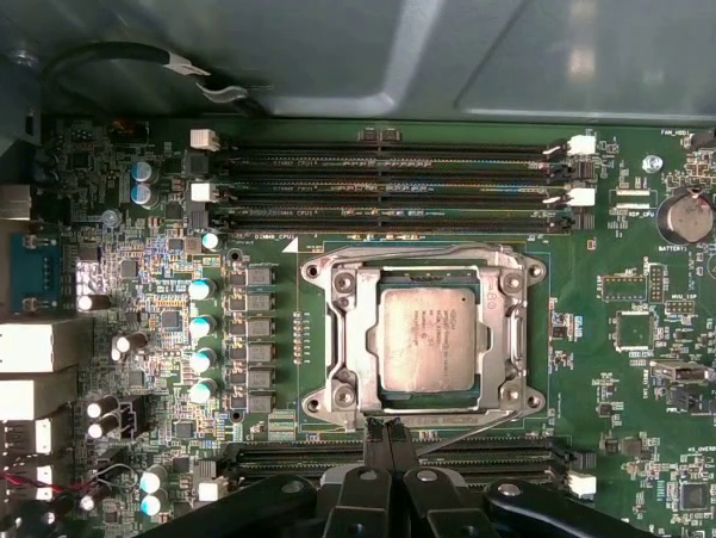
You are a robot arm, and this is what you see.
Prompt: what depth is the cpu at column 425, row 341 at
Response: 19.3 cm

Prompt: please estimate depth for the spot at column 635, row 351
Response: 20.4 cm

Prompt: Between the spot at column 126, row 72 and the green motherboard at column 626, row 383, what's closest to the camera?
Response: The spot at column 126, row 72

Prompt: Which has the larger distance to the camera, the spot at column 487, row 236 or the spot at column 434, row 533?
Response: The spot at column 487, row 236

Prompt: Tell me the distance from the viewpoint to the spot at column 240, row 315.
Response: 19.7 cm

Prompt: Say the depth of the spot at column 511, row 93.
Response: 17.6 cm

